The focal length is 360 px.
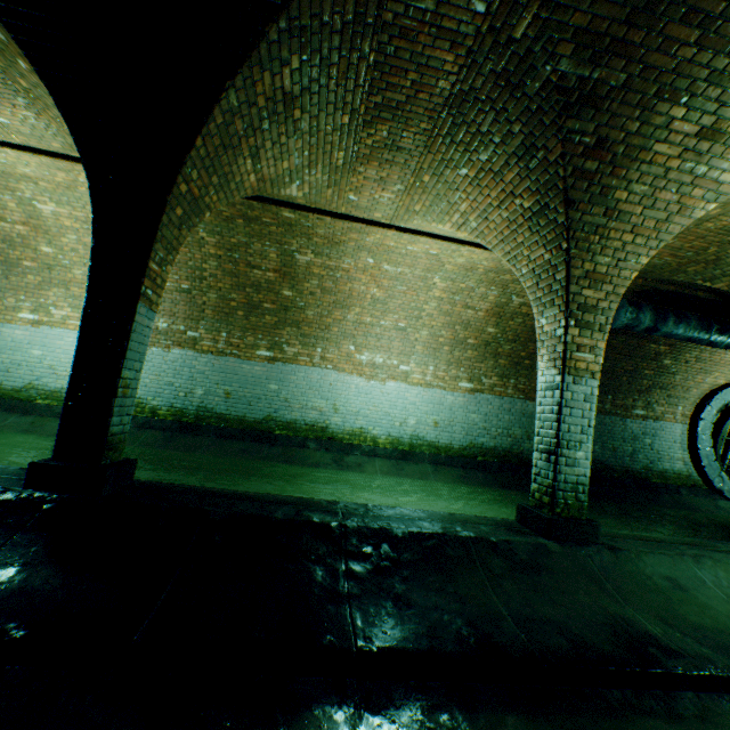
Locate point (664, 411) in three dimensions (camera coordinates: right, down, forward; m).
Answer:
(8.23, 1.27, 10.03)

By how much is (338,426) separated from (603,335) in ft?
19.3

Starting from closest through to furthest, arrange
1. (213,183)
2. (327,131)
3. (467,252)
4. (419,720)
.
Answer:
(419,720)
(213,183)
(327,131)
(467,252)

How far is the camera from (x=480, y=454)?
9.16 m

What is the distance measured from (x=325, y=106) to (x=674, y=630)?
19.2 feet

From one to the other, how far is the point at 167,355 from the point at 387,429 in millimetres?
5344

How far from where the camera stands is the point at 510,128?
375 centimetres

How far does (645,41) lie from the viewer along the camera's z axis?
9.49 ft

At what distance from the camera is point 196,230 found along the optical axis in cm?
739

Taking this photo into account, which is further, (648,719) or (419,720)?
(648,719)

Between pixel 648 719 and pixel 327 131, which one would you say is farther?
pixel 327 131

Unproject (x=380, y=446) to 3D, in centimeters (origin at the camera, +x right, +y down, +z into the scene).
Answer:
(37, 197, 880)

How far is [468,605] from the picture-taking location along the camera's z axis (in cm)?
287

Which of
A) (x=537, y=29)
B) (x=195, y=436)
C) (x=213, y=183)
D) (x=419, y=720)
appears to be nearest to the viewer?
(x=419, y=720)

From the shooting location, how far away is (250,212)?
21.5 feet

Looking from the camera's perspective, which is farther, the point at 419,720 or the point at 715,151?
the point at 715,151

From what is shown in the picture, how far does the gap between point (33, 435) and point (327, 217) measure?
22.7 ft

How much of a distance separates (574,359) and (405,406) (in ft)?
16.7

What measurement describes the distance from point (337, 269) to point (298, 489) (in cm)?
461

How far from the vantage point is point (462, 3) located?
2902mm

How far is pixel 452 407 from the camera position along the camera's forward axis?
9148 millimetres

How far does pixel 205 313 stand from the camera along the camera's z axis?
8.34m

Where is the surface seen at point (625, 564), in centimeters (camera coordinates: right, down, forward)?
(265, 202, 371)
